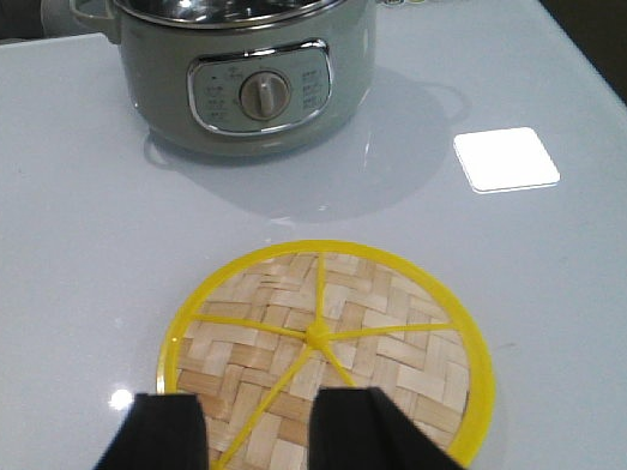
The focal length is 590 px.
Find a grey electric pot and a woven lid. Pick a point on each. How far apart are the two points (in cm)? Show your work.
Grey electric pot: pixel (231, 77), depth ≈ 47.2 cm
Woven lid: pixel (297, 318), depth ≈ 40.1 cm
Gap across the image ≈ 19.3 cm
Depth gap = 47.2 − 40.1 = 7.1 cm
Distance = √(gap across the image² + depth gap²) = √(19.3² + 7.1²) = 20.6 cm
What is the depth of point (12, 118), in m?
0.644
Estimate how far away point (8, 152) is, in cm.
60.6
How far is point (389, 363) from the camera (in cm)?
37.7
